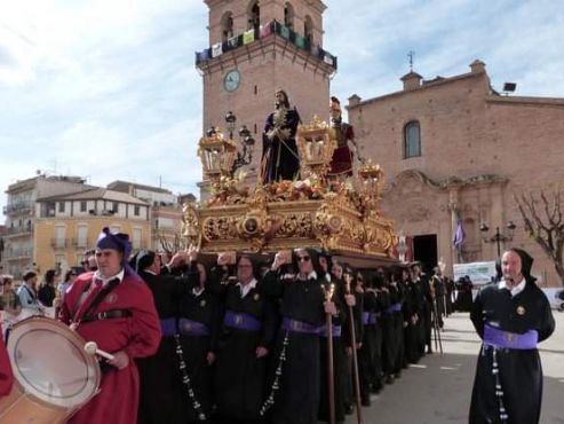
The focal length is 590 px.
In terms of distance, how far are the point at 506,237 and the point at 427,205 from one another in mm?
5055

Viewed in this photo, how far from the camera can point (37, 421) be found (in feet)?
10.4

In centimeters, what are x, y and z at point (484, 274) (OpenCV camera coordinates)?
(1010, 311, 2952)

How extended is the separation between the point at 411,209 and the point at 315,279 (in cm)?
3090

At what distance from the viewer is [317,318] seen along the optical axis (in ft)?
20.0

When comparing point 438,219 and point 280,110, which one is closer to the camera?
point 280,110

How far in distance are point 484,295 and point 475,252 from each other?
29.5 metres

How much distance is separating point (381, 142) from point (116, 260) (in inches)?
1370

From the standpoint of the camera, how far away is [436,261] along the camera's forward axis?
116 feet

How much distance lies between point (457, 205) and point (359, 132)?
846cm

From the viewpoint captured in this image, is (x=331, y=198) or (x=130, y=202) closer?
(x=331, y=198)

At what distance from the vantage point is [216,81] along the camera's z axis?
138 feet

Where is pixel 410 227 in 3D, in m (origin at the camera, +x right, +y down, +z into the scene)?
(7.81, 0.94, 36.01)

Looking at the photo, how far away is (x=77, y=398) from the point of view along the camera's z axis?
3.44 m

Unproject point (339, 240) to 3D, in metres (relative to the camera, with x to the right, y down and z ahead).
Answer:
(0.72, 0.35, 7.42)

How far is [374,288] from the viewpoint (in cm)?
899

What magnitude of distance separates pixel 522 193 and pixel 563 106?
5.13 meters

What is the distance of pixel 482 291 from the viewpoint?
5.52m

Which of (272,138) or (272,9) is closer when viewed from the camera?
(272,138)

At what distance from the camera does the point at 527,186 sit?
107 ft

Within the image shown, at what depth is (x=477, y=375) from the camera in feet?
17.6

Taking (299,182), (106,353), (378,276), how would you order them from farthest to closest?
1. (378,276)
2. (299,182)
3. (106,353)

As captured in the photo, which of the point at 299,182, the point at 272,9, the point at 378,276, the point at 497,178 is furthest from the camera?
the point at 272,9
